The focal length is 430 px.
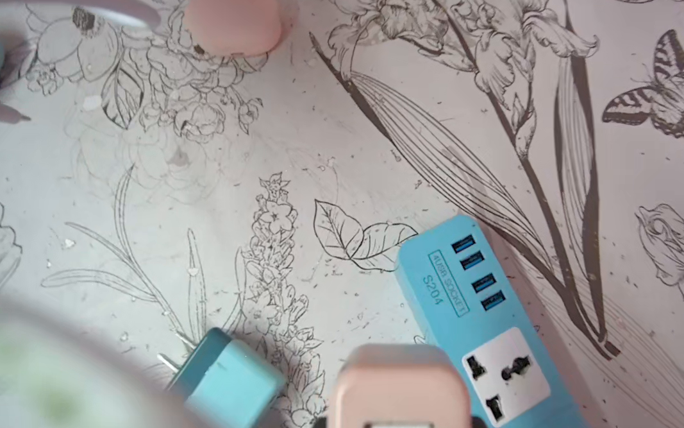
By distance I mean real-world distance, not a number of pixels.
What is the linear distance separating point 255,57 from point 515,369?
24.7 cm

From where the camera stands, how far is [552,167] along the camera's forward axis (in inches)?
10.52

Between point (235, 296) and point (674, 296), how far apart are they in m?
0.261

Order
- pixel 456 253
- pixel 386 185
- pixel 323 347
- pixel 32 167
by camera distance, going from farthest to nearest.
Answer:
pixel 32 167, pixel 386 185, pixel 323 347, pixel 456 253

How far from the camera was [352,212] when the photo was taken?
26.9cm

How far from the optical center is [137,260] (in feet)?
0.891

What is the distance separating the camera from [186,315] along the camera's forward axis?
10.23 inches

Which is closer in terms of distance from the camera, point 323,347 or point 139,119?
point 323,347

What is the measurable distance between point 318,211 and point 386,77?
100 mm

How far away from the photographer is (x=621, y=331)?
23.6cm

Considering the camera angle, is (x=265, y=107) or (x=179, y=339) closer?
(x=179, y=339)

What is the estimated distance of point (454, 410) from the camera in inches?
2.95

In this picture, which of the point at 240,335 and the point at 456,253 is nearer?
the point at 456,253

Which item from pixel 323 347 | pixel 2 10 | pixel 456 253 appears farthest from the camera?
pixel 2 10

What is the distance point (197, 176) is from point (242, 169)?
0.028m

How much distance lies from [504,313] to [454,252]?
39 mm

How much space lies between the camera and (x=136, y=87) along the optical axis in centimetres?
30.6

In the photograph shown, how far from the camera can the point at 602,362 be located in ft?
0.762

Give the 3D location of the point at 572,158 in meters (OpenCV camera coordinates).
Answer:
(0.153, -0.035, 0.268)

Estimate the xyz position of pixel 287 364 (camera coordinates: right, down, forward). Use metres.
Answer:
(-0.028, 0.077, 0.248)

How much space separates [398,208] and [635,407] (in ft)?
0.556

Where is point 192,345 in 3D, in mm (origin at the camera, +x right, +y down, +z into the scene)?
(-80, 67, 255)

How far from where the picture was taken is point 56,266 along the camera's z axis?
27.4cm
